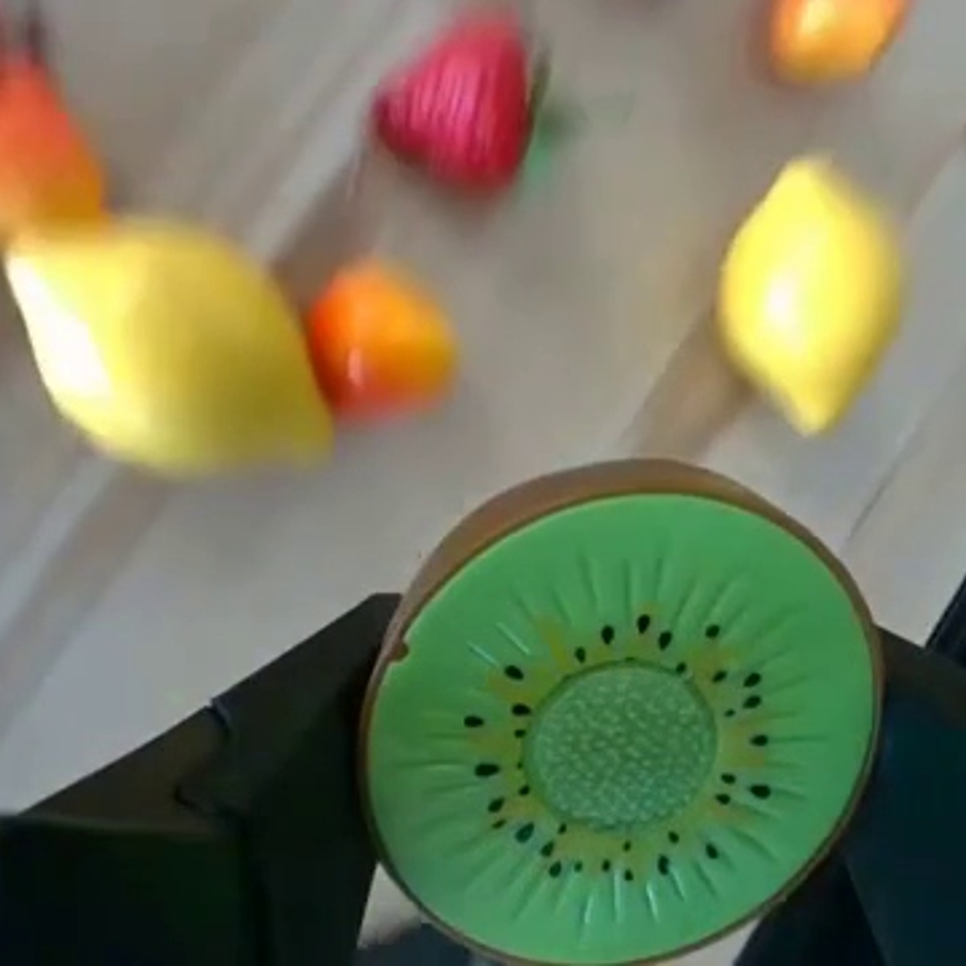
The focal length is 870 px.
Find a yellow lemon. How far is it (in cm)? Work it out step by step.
Location: (159, 317)
Endpoints: (126, 220), (209, 467)
Apparent span = √((209 - 126)² + (467 - 220)²) = 261 px
True span ≈ 4.5 cm
Distance = focal length × true span / apparent span = 870 × 4.5 / 261 = 15.0 cm
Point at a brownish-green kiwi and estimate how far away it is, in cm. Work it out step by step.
Location: (623, 701)
Endpoints: (366, 712), (876, 712)
Apparent span = 876 - 366 = 510 px
True span ≈ 4.7 cm
Distance = focal length × true span / apparent span = 870 × 4.7 / 510 = 8.0 cm
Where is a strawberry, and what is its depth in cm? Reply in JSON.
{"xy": [449, 116], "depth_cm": 17.8}
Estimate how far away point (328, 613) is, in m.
0.20
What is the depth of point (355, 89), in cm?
18.8
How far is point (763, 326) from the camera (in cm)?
20.9
